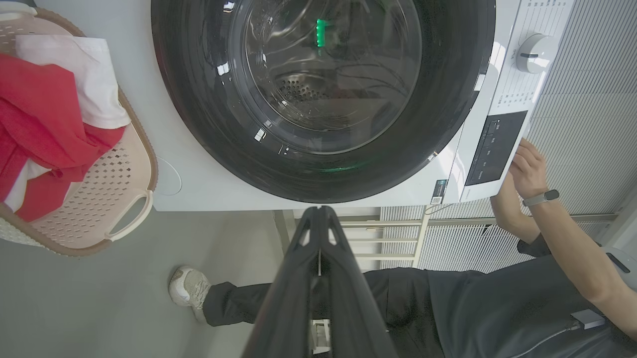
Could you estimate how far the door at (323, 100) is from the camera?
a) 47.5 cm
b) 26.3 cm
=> a
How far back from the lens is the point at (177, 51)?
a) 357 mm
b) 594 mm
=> a
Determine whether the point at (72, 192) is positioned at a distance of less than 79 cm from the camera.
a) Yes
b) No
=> a
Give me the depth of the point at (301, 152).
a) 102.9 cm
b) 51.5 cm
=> b
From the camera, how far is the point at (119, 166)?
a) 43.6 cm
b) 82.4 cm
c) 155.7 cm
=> a
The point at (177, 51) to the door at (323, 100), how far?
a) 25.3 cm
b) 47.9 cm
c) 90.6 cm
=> a
